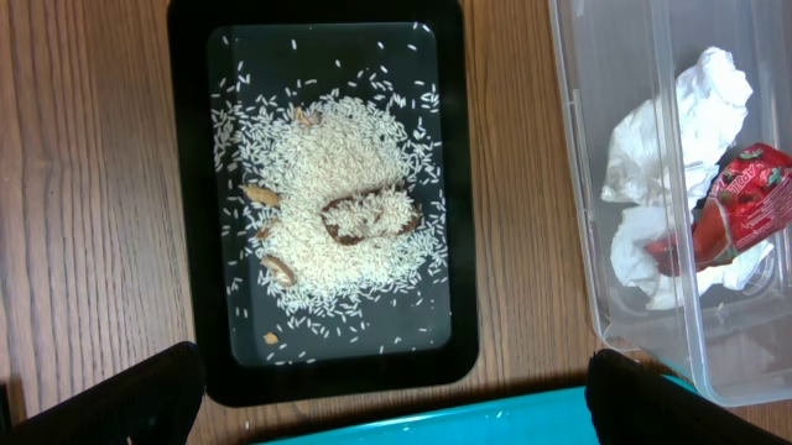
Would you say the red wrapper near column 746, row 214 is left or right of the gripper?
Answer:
To grasp the red wrapper near column 746, row 214, the jaws have to slide right.
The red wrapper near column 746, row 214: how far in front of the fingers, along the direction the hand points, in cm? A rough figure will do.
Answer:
In the gripper's forward direction, the gap from the tips to the red wrapper near column 746, row 214 measures 20 cm.
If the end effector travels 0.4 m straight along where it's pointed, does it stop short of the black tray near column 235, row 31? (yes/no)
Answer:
no
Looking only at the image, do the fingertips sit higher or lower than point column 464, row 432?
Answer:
In the image, the fingertips appear higher than point column 464, row 432.
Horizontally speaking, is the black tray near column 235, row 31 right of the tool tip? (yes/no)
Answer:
no
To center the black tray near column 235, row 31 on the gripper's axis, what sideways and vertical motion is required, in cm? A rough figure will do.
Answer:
The alignment correction needed for the black tray near column 235, row 31 in gripper coordinates is 12 cm left and 7 cm up.
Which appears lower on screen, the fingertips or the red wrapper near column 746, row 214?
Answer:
In the picture, the fingertips appear lower than the red wrapper near column 746, row 214.
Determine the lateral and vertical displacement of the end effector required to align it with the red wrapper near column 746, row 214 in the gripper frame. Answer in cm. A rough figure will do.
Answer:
Aligning the claw with the red wrapper near column 746, row 214 in the gripper's frame takes 27 cm right and 5 cm down.
